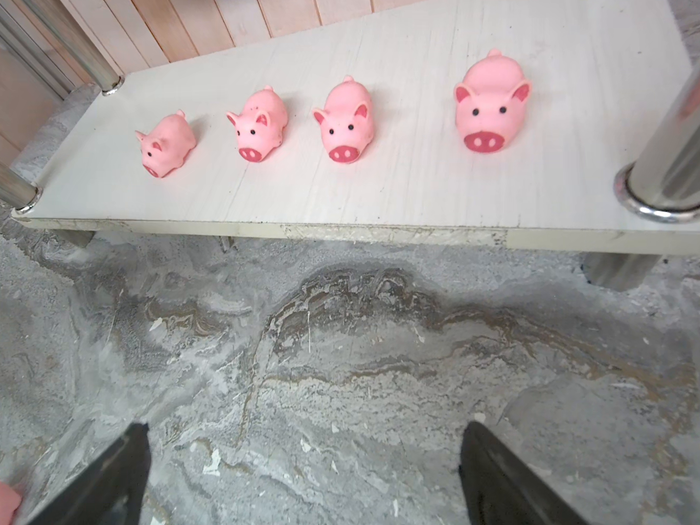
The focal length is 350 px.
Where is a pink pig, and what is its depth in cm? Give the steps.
Position in the image: (494, 92)
Opposite edges: (464, 77), (518, 131)
Size in pixels = √((518 - 464)² + (131 - 77)²) = 76 px
True size ≈ 3.7 cm
Distance from the camera = focal length · true size / size in pixels = 350 · 3.7 / 76 = 17.0 cm
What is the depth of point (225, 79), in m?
0.335
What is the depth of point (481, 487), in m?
0.088
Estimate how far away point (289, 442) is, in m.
0.208
